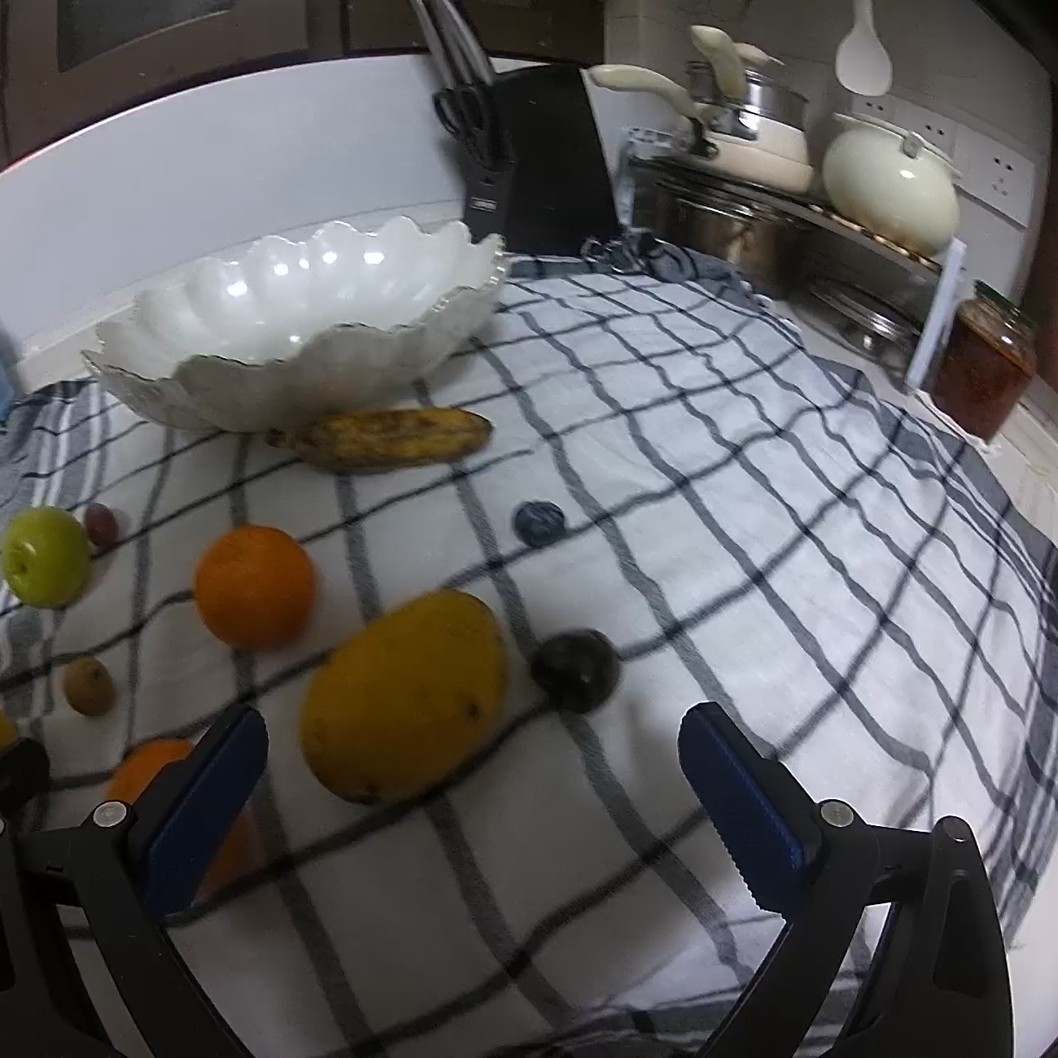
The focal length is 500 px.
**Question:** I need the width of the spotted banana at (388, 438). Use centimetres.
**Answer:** Roughly 2.9 cm

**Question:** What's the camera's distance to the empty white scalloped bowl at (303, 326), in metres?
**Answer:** Roughly 0.350 m

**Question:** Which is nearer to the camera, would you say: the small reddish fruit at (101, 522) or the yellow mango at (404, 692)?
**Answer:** The yellow mango

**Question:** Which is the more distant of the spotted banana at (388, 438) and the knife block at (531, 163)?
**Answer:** The knife block

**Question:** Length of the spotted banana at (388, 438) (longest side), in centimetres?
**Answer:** Roughly 9.9 cm

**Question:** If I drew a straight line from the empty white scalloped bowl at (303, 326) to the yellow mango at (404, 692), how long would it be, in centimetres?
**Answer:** Roughly 33.3 cm

